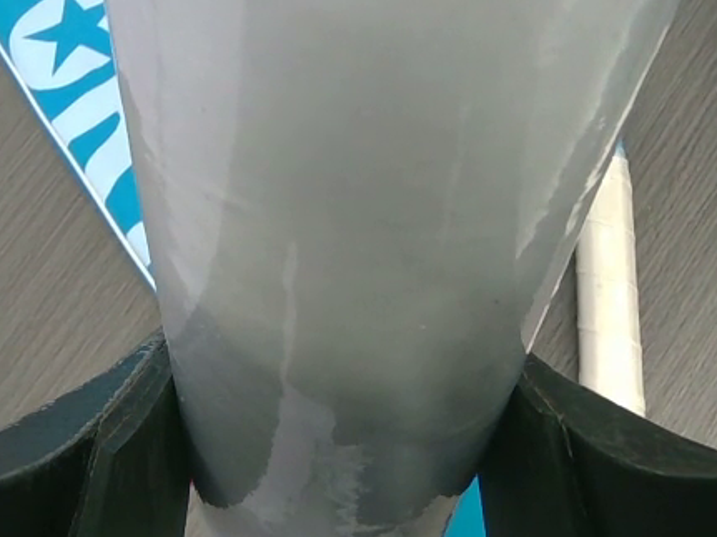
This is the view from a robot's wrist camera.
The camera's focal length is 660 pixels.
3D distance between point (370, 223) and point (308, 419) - 4 centimetres
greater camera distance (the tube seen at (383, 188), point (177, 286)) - Point (177, 286)
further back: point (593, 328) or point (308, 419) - Point (593, 328)
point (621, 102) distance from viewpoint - 7 centimetres
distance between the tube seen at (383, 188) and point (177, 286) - 4 centimetres
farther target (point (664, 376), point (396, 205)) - Point (664, 376)
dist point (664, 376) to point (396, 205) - 27 centimetres
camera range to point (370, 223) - 7 centimetres
